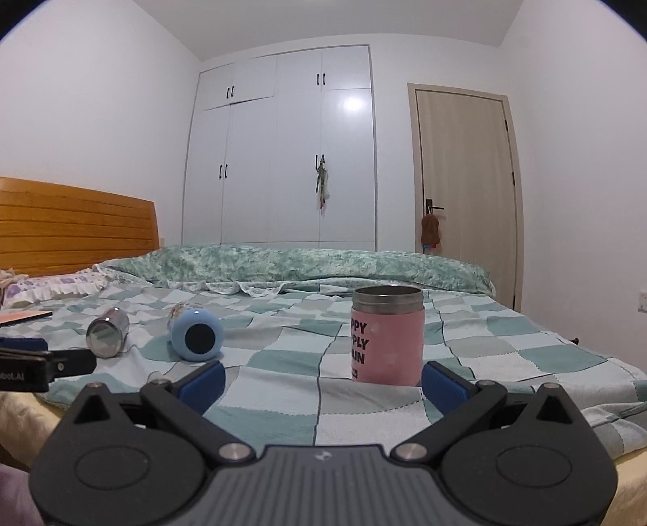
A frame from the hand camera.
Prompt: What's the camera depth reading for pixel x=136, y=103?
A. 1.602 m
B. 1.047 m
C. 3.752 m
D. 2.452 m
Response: A

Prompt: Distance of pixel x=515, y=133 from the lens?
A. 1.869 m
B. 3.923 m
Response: A

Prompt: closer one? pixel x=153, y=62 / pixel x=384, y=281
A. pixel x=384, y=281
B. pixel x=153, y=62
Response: A

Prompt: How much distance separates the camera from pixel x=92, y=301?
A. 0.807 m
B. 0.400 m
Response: A

